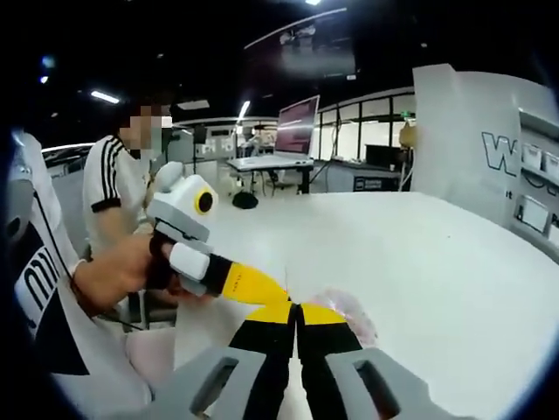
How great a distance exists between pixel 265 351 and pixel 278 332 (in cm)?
1.6

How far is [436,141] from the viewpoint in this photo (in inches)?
73.76

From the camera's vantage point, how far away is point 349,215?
51.4 centimetres

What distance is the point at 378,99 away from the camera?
3.232 meters

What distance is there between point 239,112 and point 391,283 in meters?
5.603

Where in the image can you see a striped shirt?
(108, 187)

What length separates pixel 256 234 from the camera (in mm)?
389

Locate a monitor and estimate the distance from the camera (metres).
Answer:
(295, 122), 0.684 metres

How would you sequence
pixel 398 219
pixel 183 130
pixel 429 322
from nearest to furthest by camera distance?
pixel 429 322
pixel 398 219
pixel 183 130

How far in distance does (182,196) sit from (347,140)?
5.057 m

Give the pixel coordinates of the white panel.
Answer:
(507,157)

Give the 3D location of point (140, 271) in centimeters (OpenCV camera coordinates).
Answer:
(-14.8, 5.3, 13.0)

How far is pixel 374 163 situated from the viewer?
10.229 ft

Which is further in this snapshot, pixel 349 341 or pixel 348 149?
pixel 348 149

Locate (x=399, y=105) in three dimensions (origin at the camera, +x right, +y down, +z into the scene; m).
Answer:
(2.248, -2.328, 2.805)

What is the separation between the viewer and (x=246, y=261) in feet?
0.961

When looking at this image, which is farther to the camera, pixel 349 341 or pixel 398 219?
pixel 398 219

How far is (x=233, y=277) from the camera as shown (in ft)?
0.436

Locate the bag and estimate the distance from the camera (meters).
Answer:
[351, 315], 0.187 meters

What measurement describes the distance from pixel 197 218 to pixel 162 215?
0.036m

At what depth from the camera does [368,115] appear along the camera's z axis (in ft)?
12.007
